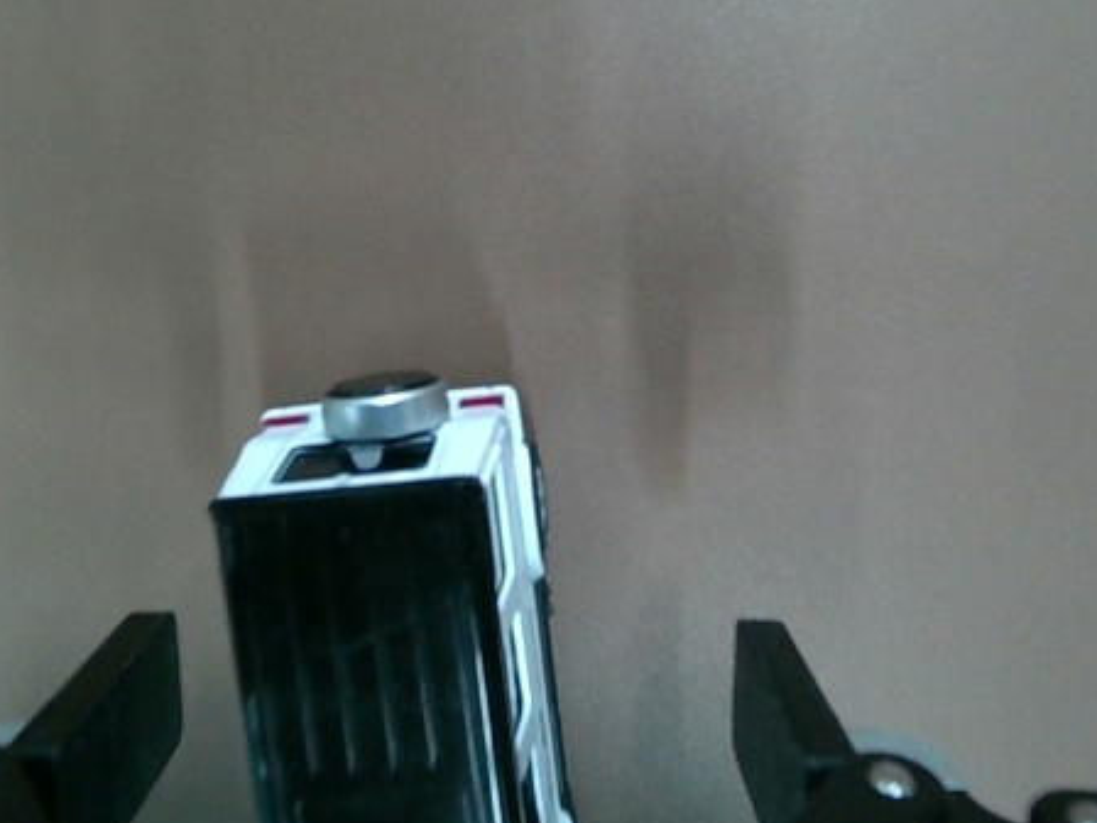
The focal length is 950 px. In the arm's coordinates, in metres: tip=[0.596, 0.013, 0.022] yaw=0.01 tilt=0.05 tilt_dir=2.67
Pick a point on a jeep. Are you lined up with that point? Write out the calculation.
Jeep: pixel (388, 662)
Where the gripper would land: (465, 640)
Error right in the image: about -0.008 m
Error up in the image: about 0.009 m (measured in the arm's xy plane; from this camera angle, the point appears below the landing spot)
Image right, in the arm's axes = (cos(yaw), sin(yaw)) = (cos(0.01), sin(0.01)) = (1.000, 0.010)
Image up, in the arm's axes = (-sin(yaw), cos(yaw)) = (-0.010, 1.000)
Move = error right * image right + error up * image up = -0.008 * (1.000, 0.010) + 0.009 * (-0.010, 1.000) = (-0.008, 0.009) m
Target = tip + move = (0.596, 0.013) + (-0.008, 0.009) = (0.588, 0.022) m
Length of the move = sqrt((-0.008)^2 + 0.009^2) = 0.012 m
Lined up (within 0.02 m)? 0.012 < 0.02, so yes
